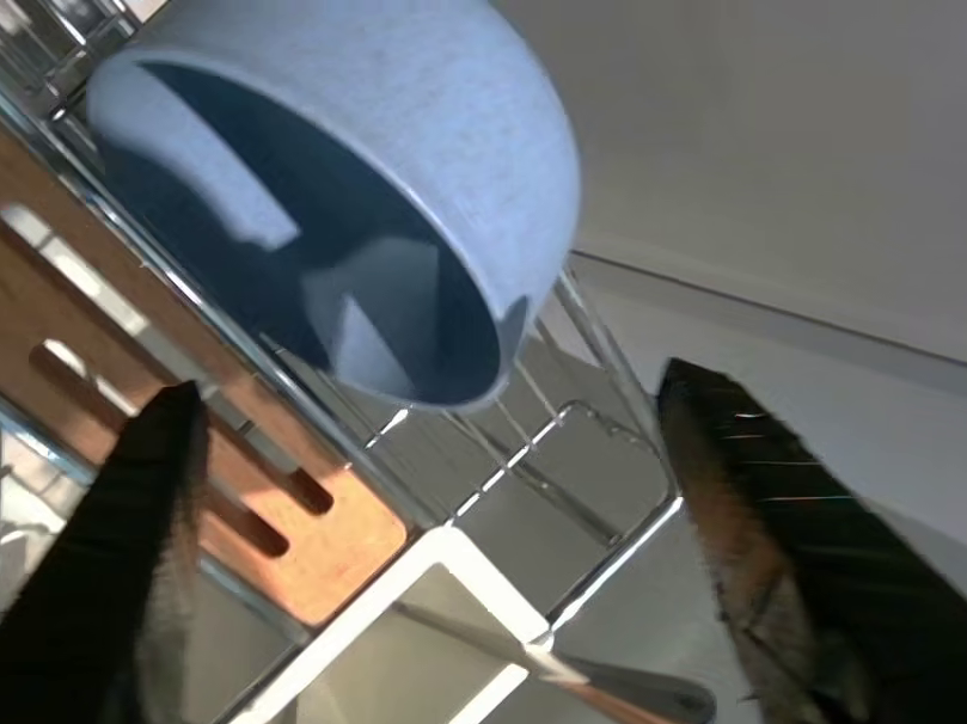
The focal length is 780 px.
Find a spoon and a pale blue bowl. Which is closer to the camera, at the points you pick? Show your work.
Spoon: at (637, 698), depth ≈ 22.4 cm
Pale blue bowl: at (432, 130), depth ≈ 12.3 cm
Depths: 12.3 < 22.4
Answer: pale blue bowl
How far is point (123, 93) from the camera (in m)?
0.155
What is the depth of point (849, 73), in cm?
20.6
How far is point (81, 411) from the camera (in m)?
0.178
